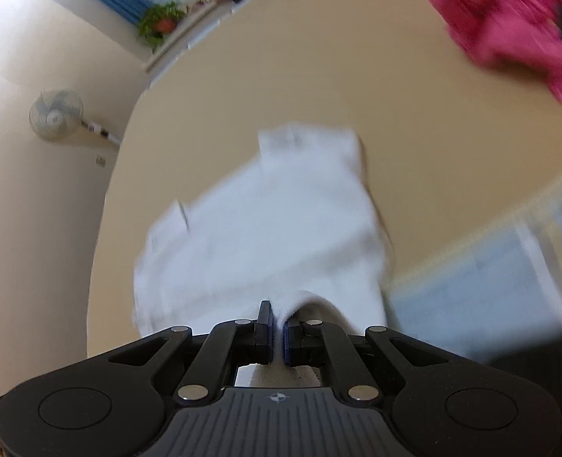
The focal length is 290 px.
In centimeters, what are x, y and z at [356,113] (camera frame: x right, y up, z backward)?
(11.2, 17.2, -40.0)

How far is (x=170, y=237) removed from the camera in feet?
1.691

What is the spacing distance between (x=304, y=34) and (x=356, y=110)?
37.5cm

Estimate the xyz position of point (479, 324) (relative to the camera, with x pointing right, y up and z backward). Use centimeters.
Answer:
(18.1, -8.6, -20.8)

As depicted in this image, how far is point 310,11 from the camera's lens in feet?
2.185

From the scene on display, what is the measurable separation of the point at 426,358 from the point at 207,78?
38.36 inches

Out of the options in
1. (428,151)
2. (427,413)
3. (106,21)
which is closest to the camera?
(427,413)

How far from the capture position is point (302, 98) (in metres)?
0.491

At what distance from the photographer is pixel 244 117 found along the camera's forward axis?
1.885ft

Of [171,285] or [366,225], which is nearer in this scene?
[366,225]

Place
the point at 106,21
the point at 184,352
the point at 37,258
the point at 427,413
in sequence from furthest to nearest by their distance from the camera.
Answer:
the point at 106,21 > the point at 37,258 > the point at 184,352 > the point at 427,413

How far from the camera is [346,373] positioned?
63 millimetres

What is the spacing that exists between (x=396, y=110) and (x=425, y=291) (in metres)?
0.251

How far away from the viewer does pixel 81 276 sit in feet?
5.217

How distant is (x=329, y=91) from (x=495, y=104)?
0.914 ft

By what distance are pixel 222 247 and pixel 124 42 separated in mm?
2321

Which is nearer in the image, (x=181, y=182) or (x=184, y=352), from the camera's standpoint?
(x=184, y=352)

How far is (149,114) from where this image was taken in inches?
43.09

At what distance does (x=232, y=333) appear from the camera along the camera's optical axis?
0.090 metres

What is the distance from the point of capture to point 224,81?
734 millimetres

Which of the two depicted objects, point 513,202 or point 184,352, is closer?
point 184,352

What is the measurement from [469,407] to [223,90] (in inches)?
31.55

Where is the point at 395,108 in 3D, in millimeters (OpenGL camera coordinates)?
(161, 172, -362)
